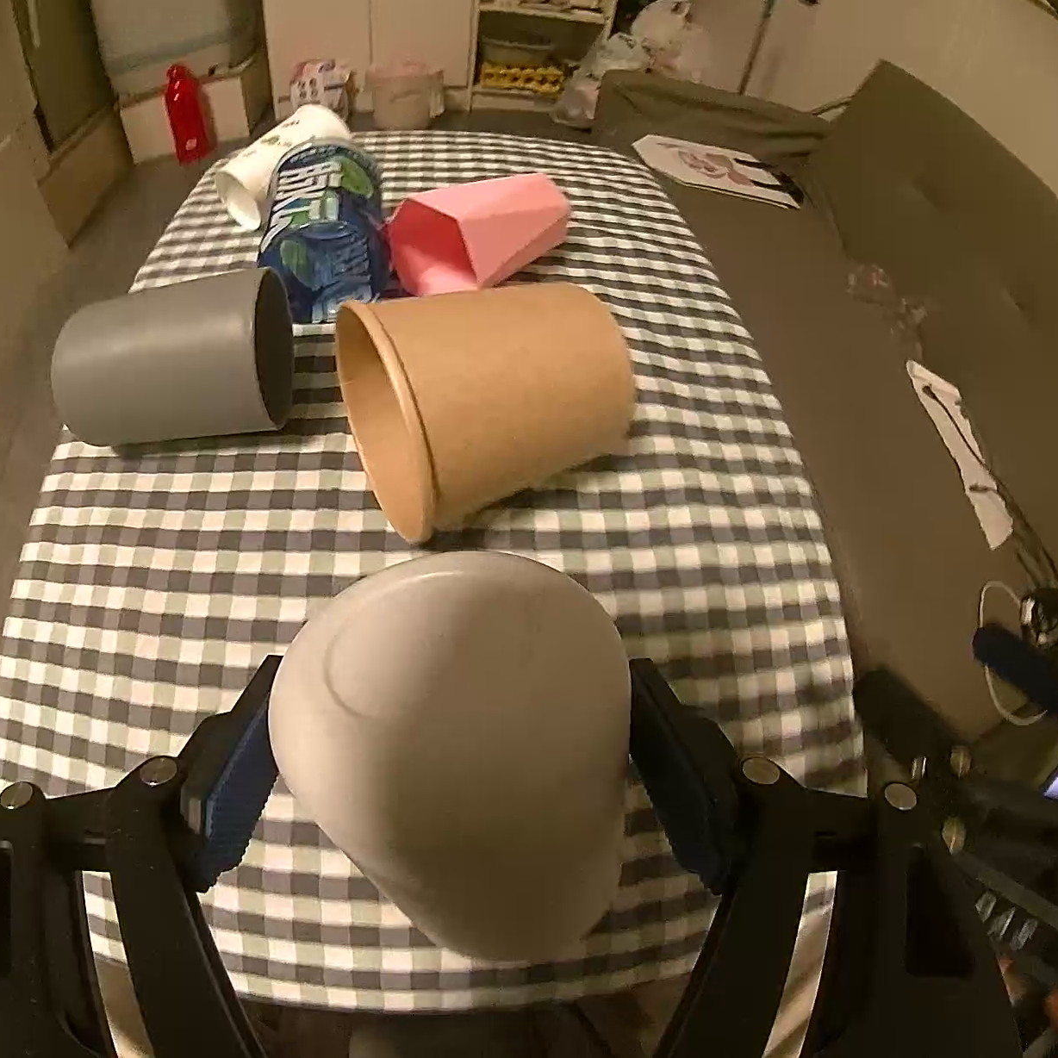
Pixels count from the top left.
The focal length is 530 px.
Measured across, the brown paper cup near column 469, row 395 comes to 69 millimetres.
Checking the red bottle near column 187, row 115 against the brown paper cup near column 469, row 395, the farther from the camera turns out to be the red bottle.
